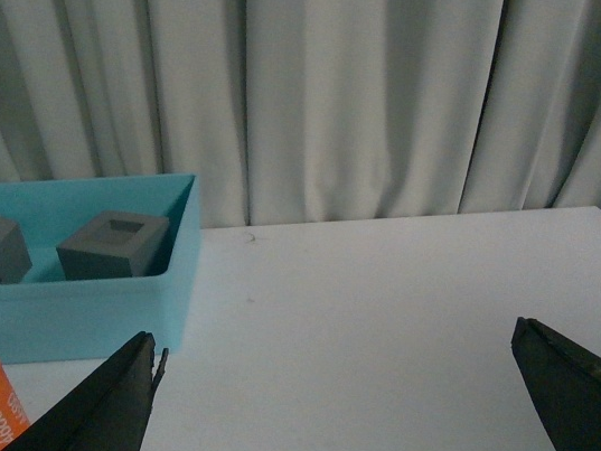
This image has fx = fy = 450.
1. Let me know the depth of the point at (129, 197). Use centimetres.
60.2
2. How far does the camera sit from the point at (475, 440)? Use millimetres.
375
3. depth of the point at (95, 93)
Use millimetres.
543
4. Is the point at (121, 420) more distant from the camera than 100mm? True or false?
false
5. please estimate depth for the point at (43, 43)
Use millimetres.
507
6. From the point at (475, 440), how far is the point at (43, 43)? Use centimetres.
61.1
